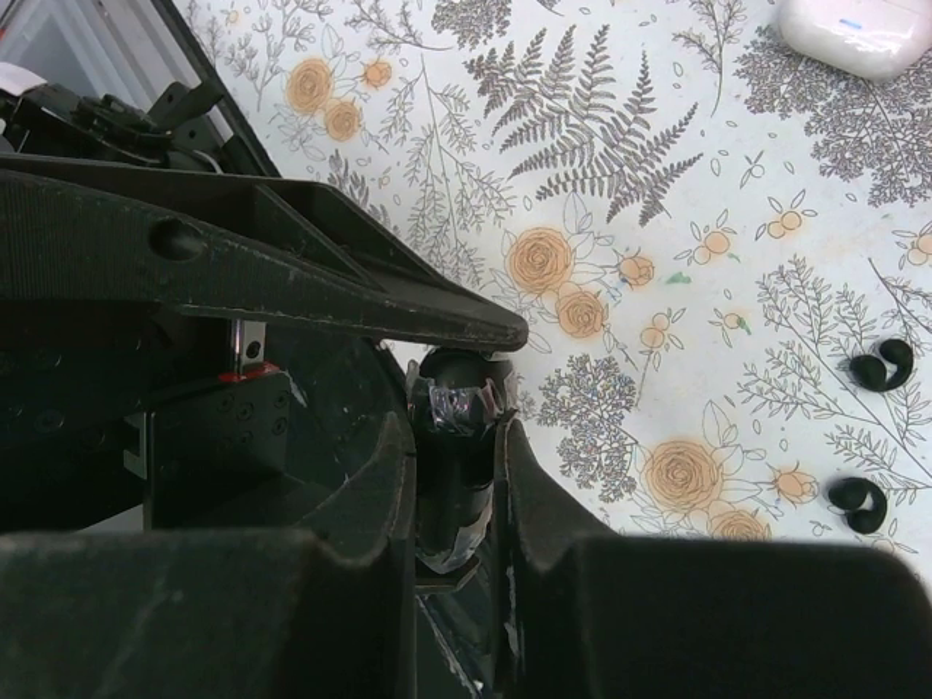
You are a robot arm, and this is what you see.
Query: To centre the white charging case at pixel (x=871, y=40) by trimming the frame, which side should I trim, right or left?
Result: Left.
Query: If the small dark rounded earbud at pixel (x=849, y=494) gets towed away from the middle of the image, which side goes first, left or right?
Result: Right.
